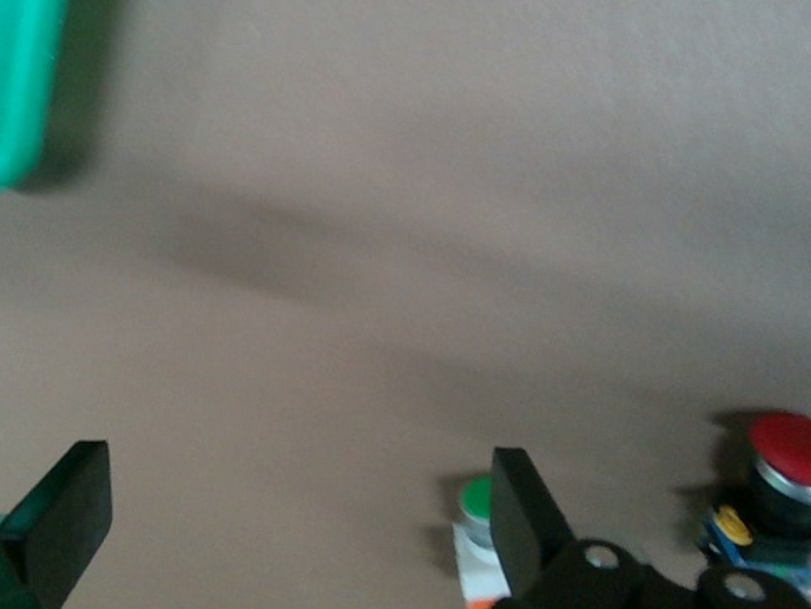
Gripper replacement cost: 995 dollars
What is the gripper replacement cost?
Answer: 995 dollars
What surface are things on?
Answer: They are on a plain, greyish-beige surface.
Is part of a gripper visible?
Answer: Yes, black gripper parts are visible along the bottom edge.
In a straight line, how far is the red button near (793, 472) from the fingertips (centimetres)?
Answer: 20.3 cm
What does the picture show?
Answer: A black gripper is over a plain greyish-beige surface, with a red-topped object and a green-topped object at the lower right and part of a teal-green object at the top left.
